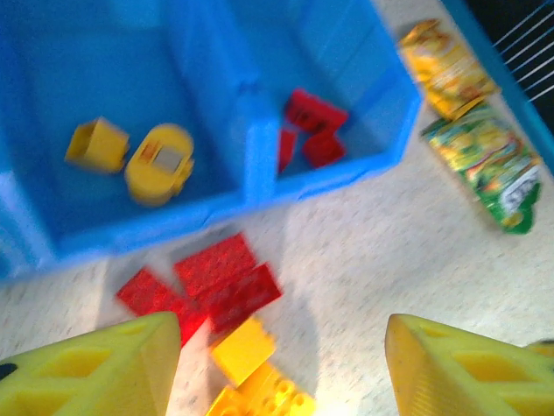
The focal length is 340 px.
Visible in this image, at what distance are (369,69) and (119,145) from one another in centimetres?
23.4

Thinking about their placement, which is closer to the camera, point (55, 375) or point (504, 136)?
point (55, 375)

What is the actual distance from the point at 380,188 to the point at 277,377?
0.738 feet

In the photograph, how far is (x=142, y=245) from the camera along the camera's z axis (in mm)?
257

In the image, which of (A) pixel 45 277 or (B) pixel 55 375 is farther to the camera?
(A) pixel 45 277

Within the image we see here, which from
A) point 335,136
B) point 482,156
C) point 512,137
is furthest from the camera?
point 512,137

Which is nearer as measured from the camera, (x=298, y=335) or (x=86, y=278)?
(x=86, y=278)

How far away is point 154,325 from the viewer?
0.264 ft

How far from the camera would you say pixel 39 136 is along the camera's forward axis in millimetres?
276

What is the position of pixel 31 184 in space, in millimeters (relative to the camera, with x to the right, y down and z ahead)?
(-146, -14, 200)

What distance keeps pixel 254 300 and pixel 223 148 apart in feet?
0.410

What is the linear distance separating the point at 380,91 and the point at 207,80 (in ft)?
0.517

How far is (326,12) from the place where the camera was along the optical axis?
13.56 inches

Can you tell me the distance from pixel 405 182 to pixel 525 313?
0.674ft

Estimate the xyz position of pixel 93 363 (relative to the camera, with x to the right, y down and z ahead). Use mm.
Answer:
(-39, 33, 71)

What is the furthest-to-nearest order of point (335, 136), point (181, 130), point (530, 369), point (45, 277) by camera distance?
point (335, 136) > point (181, 130) > point (45, 277) > point (530, 369)

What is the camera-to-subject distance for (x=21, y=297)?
0.801 ft

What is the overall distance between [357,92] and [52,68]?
0.283 meters

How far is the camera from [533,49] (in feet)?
1.708

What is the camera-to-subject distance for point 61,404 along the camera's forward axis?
2.26 inches

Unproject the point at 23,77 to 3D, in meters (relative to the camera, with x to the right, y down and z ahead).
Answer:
(-0.212, -0.109, 0.281)

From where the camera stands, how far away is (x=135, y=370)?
6.8 cm

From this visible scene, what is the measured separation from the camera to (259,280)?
28.2cm
